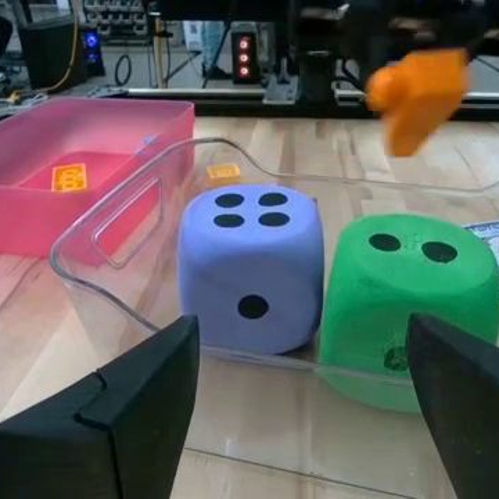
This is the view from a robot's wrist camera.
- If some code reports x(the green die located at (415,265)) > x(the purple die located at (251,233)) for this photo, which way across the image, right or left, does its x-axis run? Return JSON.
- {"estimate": "right"}
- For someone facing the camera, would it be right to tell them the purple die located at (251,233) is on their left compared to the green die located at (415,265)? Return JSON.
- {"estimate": "no"}
